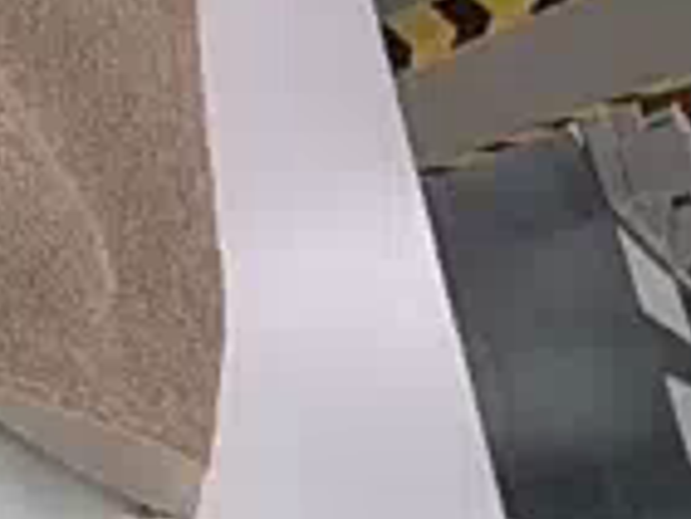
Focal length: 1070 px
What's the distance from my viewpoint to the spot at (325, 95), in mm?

Roughly 539 millimetres from the viewpoint.

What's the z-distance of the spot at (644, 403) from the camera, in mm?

The depth is 5677 millimetres.

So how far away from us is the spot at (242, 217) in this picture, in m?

It's 0.417 metres away.

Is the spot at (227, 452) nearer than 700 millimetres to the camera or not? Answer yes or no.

Yes

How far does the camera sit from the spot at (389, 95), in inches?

About 24.6 inches.

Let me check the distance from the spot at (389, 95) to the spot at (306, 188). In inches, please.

About 6.4 inches, straight-line.

